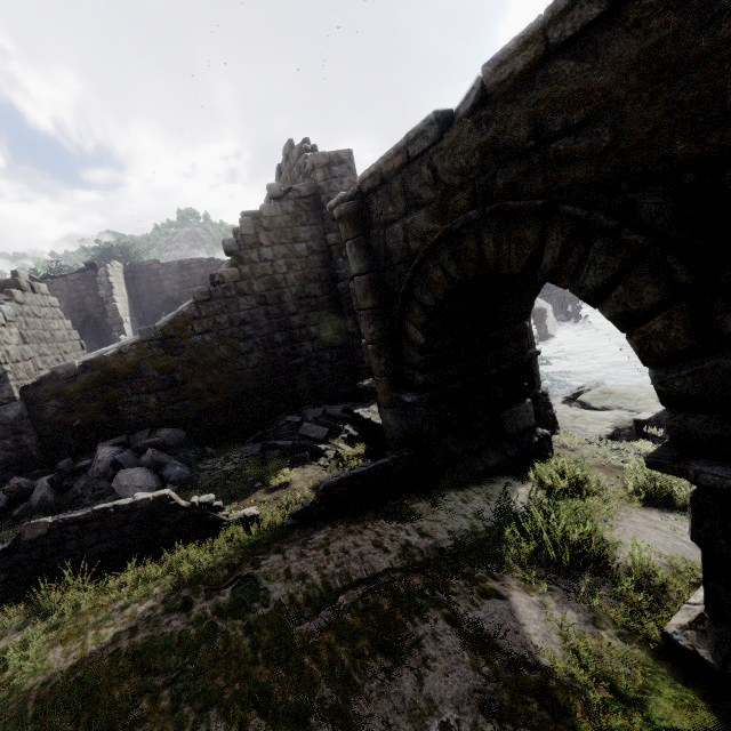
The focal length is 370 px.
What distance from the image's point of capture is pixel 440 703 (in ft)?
9.76

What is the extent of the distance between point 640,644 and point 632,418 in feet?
27.9

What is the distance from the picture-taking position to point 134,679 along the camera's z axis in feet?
11.2

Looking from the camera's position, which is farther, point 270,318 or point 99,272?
point 99,272

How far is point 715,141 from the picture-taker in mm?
2387

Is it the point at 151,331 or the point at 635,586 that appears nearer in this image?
the point at 635,586

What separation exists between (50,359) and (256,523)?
10.5 meters

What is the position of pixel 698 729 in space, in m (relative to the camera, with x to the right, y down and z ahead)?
(2.56, 2.80, 2.81)

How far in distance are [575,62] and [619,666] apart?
504 centimetres

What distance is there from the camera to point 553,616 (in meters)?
3.74

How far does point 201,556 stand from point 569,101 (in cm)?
661

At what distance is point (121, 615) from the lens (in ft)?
13.7

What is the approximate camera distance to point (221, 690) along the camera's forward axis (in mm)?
3244

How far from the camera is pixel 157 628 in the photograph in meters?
3.94

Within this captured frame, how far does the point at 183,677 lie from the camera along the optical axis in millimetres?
3393

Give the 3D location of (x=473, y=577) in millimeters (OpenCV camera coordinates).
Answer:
(1291, 2534, 4371)

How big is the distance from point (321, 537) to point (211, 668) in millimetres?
2036

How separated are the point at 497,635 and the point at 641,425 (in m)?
9.17

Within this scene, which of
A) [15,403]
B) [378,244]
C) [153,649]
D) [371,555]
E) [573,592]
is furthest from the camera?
[15,403]

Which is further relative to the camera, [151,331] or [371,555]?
[151,331]

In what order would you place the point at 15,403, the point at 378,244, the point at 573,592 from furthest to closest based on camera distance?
1. the point at 15,403
2. the point at 378,244
3. the point at 573,592

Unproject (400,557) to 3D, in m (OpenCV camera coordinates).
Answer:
(0.46, 2.52, 4.79)

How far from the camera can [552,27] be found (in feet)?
9.78
